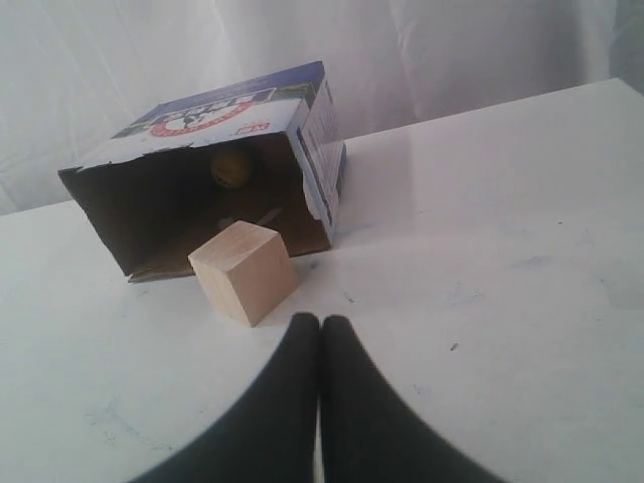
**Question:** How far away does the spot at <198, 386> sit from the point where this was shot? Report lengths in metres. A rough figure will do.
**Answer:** 0.38 metres

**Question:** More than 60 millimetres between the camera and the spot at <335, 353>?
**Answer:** yes

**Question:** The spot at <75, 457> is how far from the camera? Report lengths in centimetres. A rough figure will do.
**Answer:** 36 centimetres

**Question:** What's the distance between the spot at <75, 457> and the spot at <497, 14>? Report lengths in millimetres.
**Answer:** 720 millimetres

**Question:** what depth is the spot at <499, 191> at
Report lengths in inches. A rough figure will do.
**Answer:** 19 inches

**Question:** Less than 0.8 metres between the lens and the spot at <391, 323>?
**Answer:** yes

